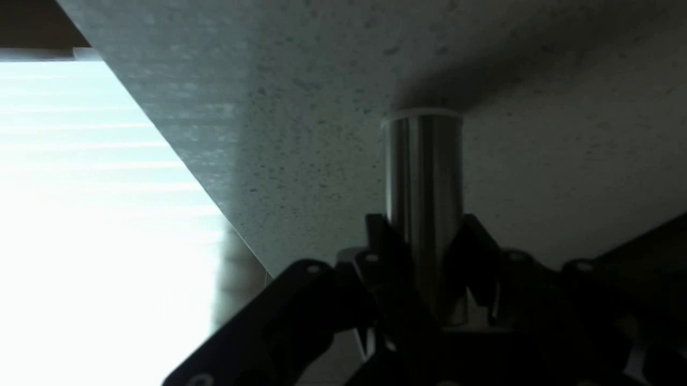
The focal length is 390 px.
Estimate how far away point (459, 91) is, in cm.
15.3
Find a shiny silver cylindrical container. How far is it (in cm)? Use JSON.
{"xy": [423, 130], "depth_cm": 15.1}
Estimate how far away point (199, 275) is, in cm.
68.2
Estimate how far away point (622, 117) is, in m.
0.169
